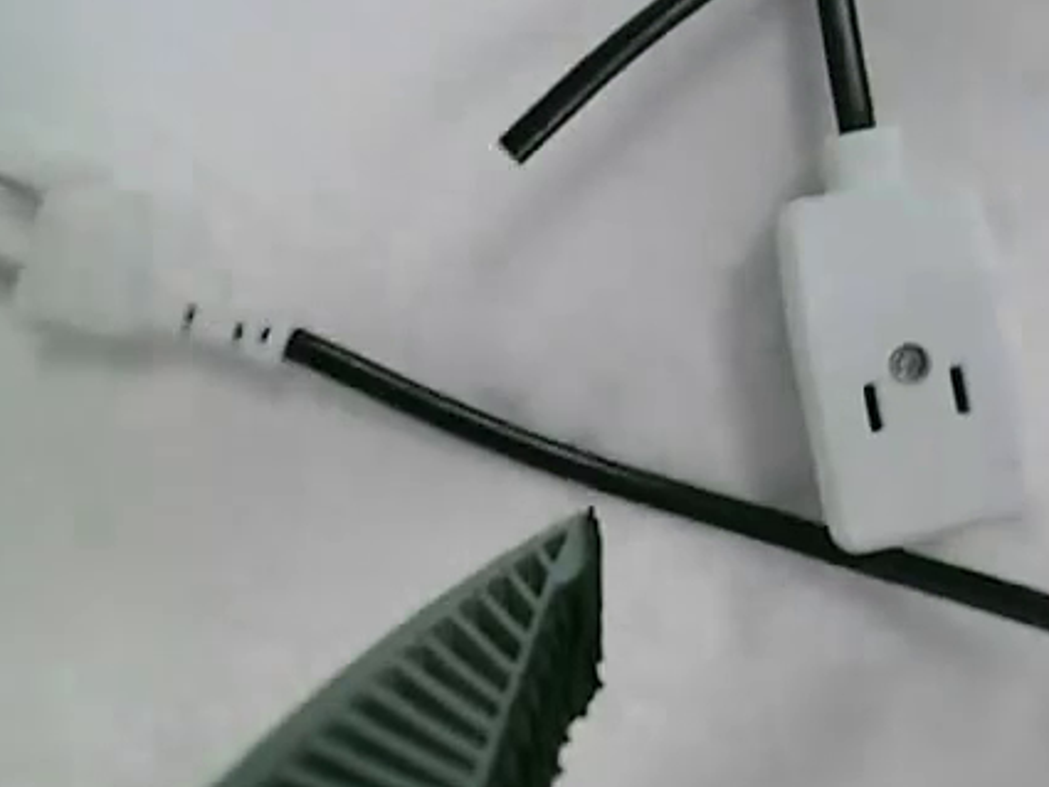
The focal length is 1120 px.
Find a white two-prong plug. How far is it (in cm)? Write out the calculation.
Location: (114, 267)
Edges: (111, 341), (135, 190)
Size in pixels = sqrt((135 - 111)^2 + (341 - 190)^2) = 153 px
Actual size: about 2.1 cm
Depth = focal length * actual size / size in pixels = 1120 * 2.1 / 153 = 15.4 cm
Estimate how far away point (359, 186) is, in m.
0.147
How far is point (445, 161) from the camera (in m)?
0.146
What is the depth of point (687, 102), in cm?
14.3
